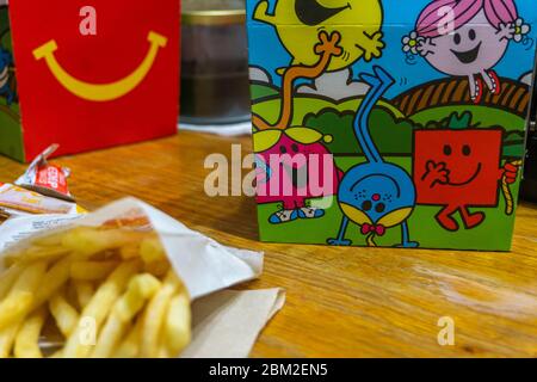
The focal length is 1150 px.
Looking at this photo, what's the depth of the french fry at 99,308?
It's 49.7 centimetres away.
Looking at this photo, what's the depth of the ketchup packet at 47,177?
It's 68.1 centimetres away.
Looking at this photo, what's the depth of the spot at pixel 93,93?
It's 76.2 centimetres away.
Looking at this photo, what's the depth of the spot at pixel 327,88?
It's 58.4 centimetres away.
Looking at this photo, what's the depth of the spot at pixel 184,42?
It's 82.9 centimetres away.
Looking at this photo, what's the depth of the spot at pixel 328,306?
It's 55.8 centimetres away.
